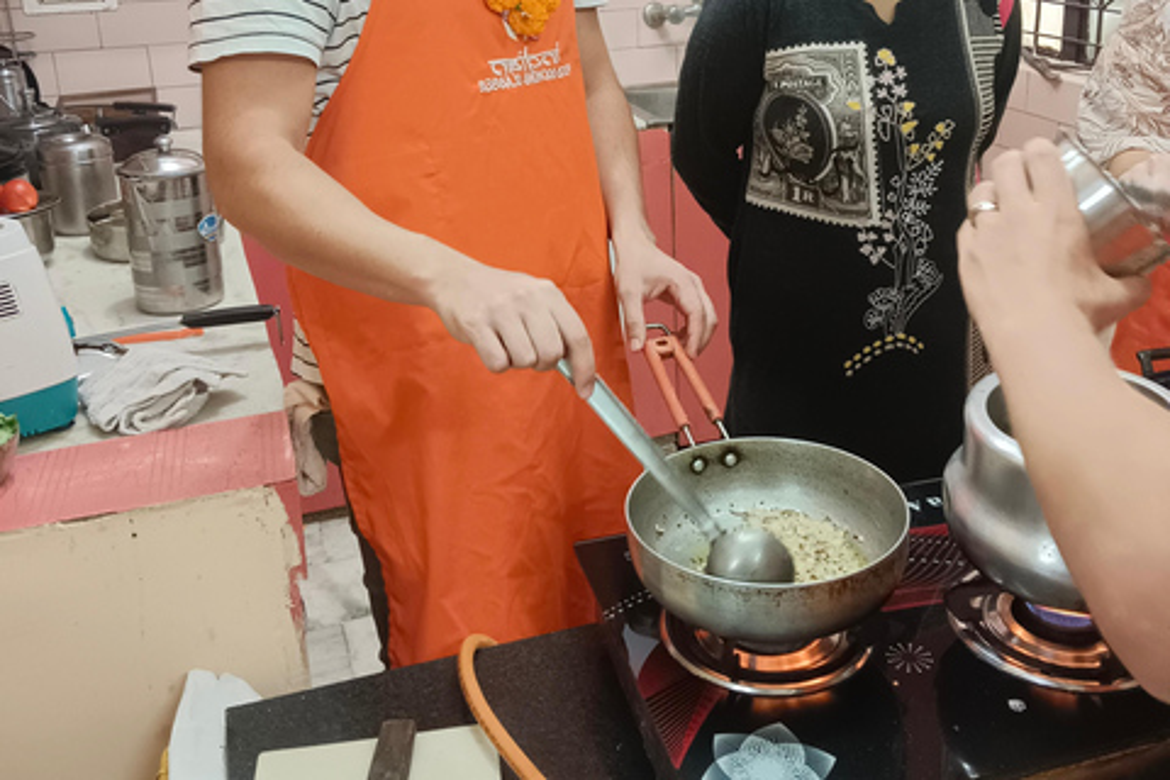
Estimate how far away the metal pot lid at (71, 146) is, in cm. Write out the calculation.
Opposite edges: (38, 144), (112, 144)
Actual size parallel to the image plane ≈ 15.2 cm
Size in the image = 112 − 38 = 74 px
Focal length ≈ 1130 px
Depth = focal length × actual size / size in the image = 1130 × 15.2 / 74 = 232.1 cm
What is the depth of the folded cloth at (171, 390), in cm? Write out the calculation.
Opposite edges: (81, 407), (244, 373)
Actual size parallel to the image plane ≈ 21.2 cm
Size in the image = √((244 − 81)² + (407 − 373)²) = 167 px
Depth = focal length × actual size / size in the image = 1130 × 21.2 / 167 = 143.4 cm
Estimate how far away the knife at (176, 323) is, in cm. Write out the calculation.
Opposite edges: (74, 338), (281, 321)
Actual size parallel to the image plane ≈ 30.0 cm
Size in the image = √((281 − 74)² + (338 − 321)²) = 208 px
Depth = focal length × actual size / size in the image = 1130 × 30.0 / 208 = 163.0 cm
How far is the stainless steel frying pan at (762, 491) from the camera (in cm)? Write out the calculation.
Opposite edges: (645, 355), (908, 527)
Actual size parallel to the image plane ≈ 30.2 cm
Size in the image = √((908 − 645)² + (527 − 355)²) = 314 px
Depth = focal length × actual size / size in the image = 1130 × 30.2 / 314 = 108.7 cm
